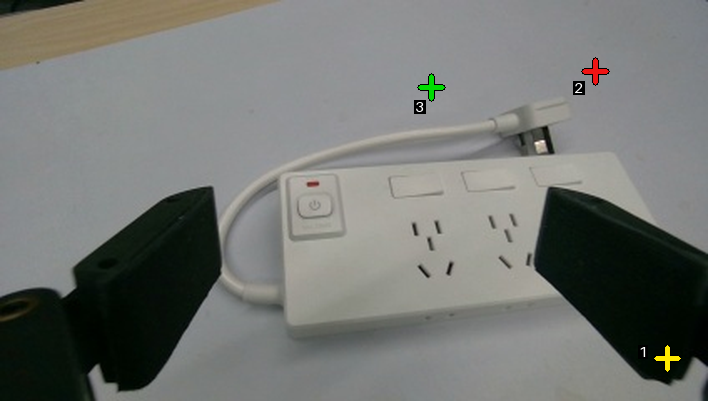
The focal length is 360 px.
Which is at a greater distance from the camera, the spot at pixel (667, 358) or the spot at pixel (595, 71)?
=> the spot at pixel (595, 71)
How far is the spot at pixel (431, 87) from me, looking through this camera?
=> 28.2 centimeters
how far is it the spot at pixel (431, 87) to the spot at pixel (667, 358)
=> 24.5 centimeters
